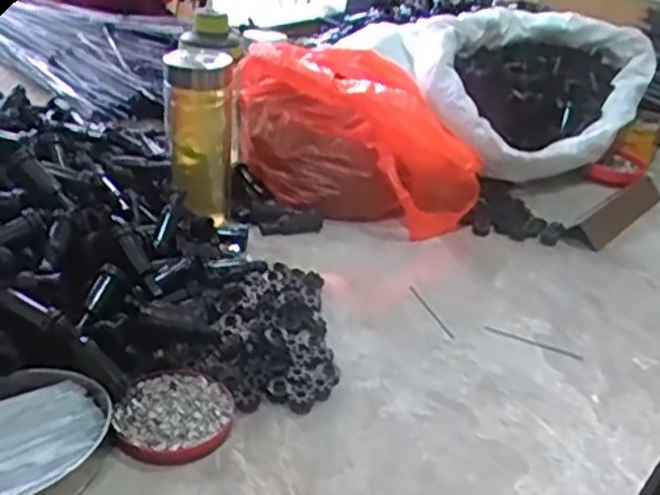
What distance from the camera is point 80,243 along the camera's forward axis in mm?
570

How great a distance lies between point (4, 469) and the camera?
0.435 m

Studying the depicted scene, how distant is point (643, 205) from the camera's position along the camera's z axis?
0.917 metres

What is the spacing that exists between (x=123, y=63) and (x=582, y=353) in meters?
0.764

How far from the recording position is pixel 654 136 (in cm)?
104.7

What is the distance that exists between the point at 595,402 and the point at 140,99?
2.310 feet

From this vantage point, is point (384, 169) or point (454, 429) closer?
point (454, 429)

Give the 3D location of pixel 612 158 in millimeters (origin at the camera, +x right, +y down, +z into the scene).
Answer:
(381, -120, 985)

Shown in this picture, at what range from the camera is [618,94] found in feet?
3.311

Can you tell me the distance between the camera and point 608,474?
498mm

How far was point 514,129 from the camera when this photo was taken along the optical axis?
3.133ft

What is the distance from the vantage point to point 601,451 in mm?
517

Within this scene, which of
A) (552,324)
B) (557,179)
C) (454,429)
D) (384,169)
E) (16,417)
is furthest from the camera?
(557,179)

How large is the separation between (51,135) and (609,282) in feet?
1.815

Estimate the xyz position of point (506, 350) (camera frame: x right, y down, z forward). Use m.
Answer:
(0.150, 0.088, 0.621)

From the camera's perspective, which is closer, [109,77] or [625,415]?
[625,415]

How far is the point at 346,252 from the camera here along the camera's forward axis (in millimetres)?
733

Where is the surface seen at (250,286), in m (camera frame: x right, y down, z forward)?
(-0.070, 0.035, 0.645)

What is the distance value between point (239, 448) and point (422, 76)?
23.46 inches

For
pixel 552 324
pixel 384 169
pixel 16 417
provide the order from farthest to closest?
pixel 384 169
pixel 552 324
pixel 16 417

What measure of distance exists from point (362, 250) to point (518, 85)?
37.0 centimetres

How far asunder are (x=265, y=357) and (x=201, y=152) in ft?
0.780

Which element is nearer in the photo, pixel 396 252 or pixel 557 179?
pixel 396 252
